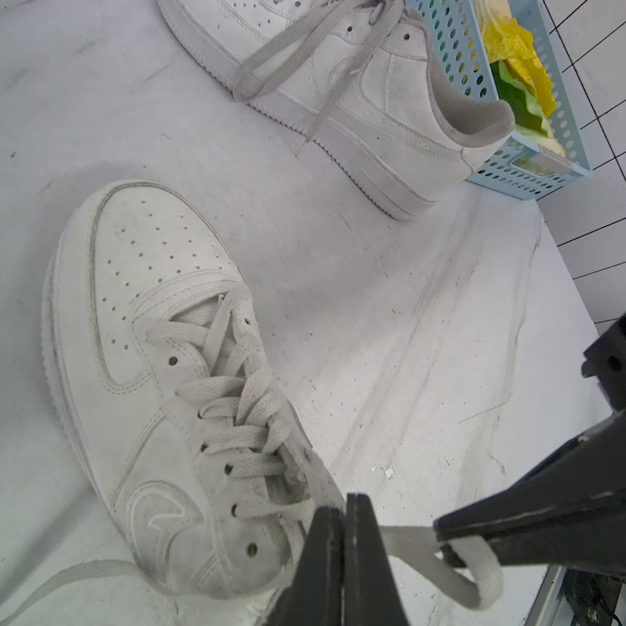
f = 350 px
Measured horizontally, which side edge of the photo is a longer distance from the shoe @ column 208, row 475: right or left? right
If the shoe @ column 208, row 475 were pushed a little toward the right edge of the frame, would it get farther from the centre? no
